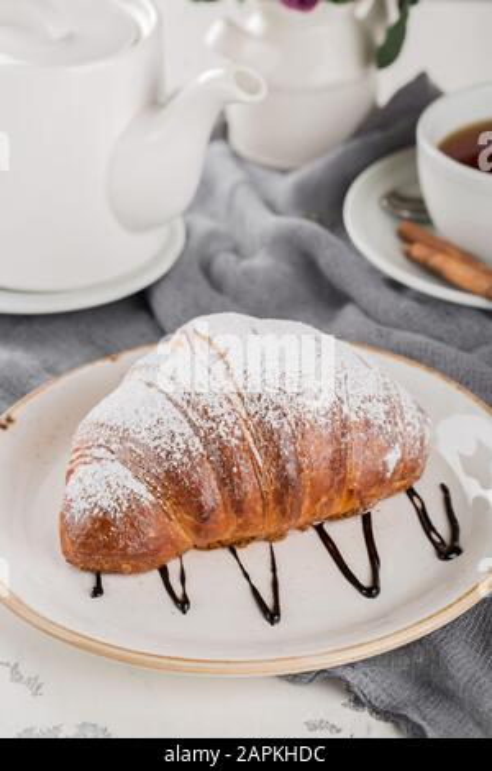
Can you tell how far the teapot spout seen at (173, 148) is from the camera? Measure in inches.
36.6

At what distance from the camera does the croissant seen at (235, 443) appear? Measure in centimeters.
76.8

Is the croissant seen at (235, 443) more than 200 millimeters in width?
no

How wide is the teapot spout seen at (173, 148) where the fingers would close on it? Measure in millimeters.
40

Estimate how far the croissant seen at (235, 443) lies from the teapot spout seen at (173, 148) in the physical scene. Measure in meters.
0.214

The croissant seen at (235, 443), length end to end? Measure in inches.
5.7

